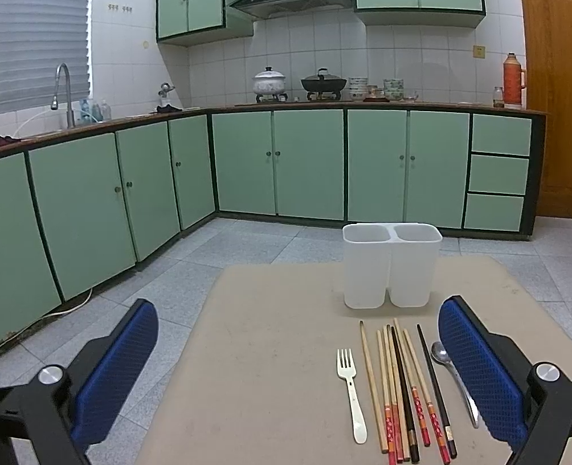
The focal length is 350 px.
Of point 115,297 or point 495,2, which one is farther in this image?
point 495,2

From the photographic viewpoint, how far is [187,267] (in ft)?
5.985

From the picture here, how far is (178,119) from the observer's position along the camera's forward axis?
1.972m

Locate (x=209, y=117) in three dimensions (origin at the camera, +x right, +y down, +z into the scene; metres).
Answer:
(-0.527, -0.781, 2.264)

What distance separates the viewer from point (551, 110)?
186.2 centimetres

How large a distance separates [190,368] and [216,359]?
0.040 m

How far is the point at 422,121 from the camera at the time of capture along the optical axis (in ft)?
5.844

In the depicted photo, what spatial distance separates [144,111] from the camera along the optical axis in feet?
7.707

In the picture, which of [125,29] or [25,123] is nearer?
[25,123]

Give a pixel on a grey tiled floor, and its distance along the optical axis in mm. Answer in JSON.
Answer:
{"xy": [240, 250], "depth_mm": 2006}

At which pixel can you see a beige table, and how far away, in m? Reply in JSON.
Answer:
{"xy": [251, 449], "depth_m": 0.317}

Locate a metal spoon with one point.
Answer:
(454, 377)

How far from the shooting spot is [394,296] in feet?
1.792

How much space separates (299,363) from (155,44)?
2675mm

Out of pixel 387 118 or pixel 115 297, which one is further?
pixel 387 118

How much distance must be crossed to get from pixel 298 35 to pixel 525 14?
1736mm

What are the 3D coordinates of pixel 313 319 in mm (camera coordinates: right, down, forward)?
(41, 137, 533)

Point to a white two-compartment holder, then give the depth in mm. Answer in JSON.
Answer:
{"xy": [392, 264], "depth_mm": 520}

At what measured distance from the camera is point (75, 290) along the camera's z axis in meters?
1.402

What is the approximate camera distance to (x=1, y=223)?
40.41 inches

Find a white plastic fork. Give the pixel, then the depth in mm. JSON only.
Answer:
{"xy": [351, 394], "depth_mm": 380}

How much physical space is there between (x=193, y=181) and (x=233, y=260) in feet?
2.134
